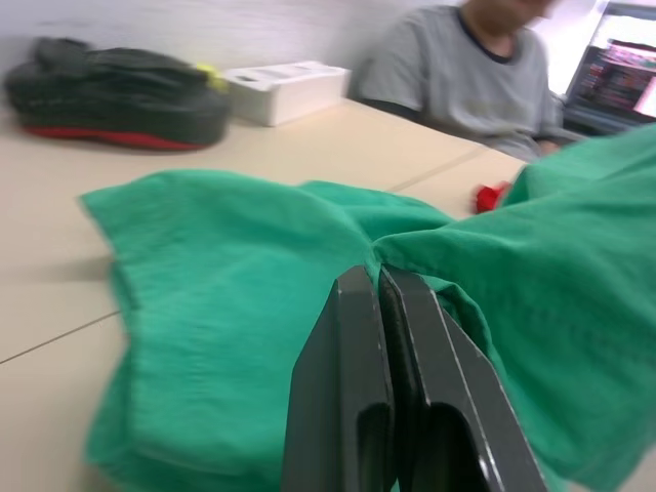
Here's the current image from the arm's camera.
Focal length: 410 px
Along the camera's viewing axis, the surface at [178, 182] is 0.241 metres out.
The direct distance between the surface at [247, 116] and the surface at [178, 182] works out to 0.397 metres.
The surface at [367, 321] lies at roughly 0.068 metres from the camera.
